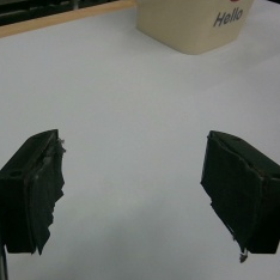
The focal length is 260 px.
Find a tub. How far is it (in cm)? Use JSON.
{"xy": [196, 25], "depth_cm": 36.3}
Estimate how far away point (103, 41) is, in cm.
41.4
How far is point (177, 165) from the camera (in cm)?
23.7
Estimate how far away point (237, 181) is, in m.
0.081
